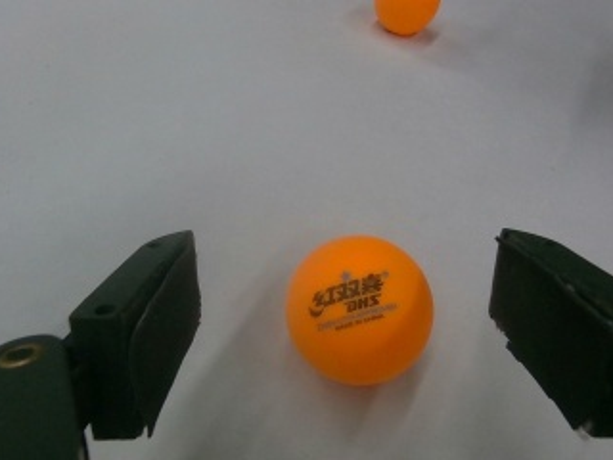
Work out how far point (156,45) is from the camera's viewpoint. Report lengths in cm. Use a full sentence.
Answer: Measured from the camera, point (156,45) is 22.7cm away.
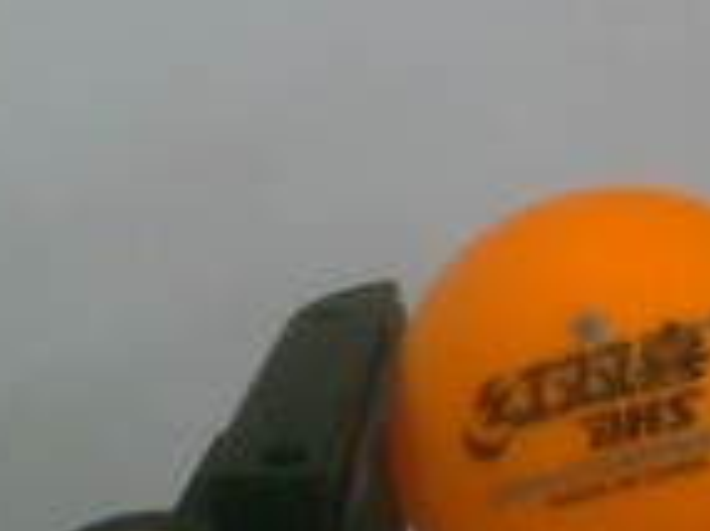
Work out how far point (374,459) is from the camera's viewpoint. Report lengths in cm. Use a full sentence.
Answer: Measured from the camera, point (374,459) is 8.3cm away.
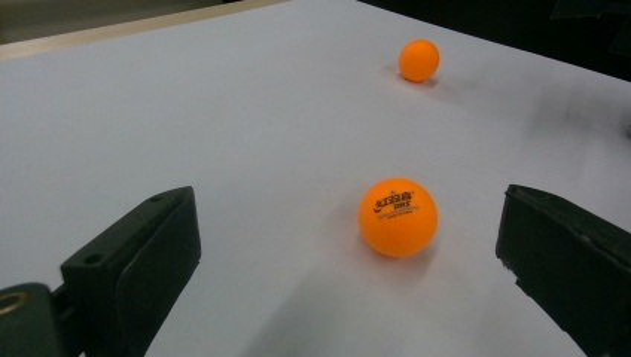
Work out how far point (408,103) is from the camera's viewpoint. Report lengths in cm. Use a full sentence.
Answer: Measured from the camera, point (408,103) is 29.9cm away.
